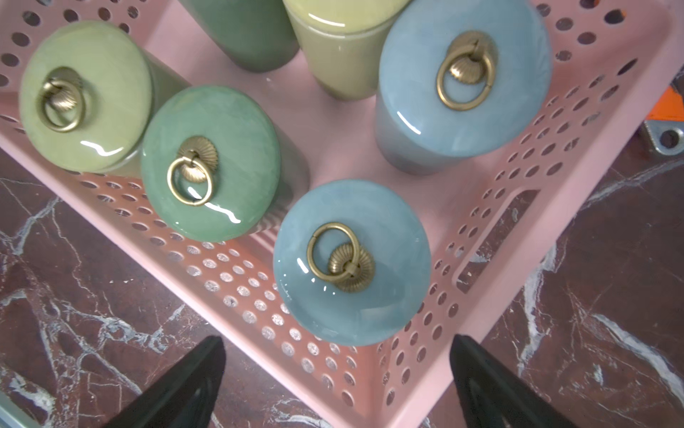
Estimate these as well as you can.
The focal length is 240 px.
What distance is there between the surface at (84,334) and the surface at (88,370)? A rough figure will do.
Best guess: 33 millimeters.
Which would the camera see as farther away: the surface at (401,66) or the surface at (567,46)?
Probably the surface at (567,46).
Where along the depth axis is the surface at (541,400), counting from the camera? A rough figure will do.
I'd estimate 63 millimeters.
